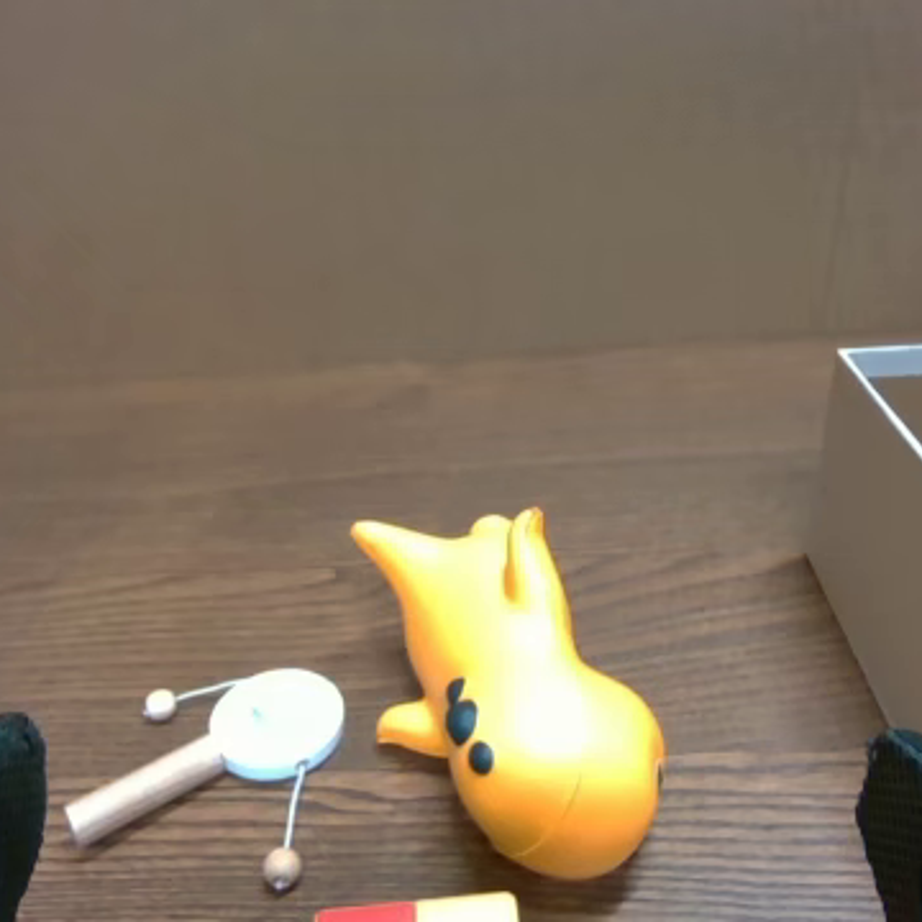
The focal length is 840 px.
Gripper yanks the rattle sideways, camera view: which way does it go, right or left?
right
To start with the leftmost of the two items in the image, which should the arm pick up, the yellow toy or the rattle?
the rattle
